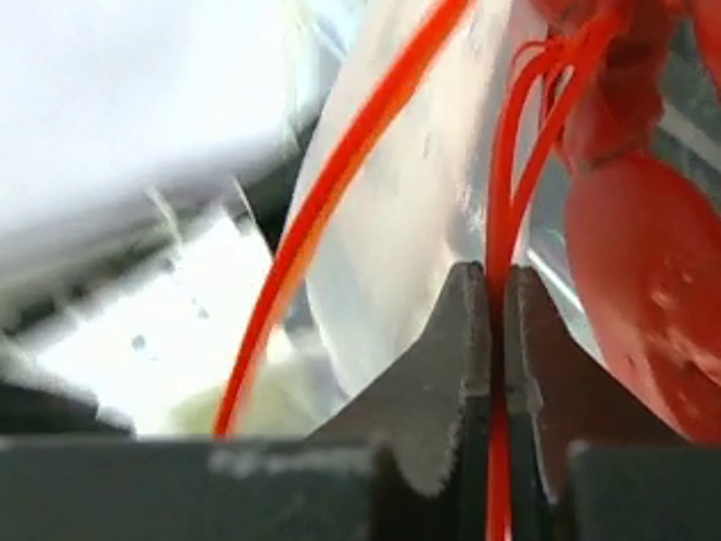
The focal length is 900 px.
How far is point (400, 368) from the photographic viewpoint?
101mm

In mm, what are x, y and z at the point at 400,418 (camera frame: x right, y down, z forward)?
(4, 14, 86)

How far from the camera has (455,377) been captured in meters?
0.097

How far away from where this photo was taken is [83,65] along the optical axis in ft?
2.066

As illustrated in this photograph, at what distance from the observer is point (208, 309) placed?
0.361m

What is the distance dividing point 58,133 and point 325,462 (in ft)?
2.186

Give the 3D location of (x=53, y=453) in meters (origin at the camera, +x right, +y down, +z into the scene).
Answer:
(-0.012, 0.007, 0.038)

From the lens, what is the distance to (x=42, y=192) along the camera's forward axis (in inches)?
27.16

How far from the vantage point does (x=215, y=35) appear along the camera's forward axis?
26.11 inches

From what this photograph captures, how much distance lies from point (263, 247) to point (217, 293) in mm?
26

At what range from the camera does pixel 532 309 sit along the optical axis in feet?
0.387

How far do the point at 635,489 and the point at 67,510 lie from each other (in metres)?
0.021

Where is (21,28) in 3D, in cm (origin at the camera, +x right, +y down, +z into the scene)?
(-21.2, -15.4, 59.0)

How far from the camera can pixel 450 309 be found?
0.120 meters

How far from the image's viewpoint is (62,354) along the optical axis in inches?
15.08

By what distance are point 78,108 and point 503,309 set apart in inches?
23.05
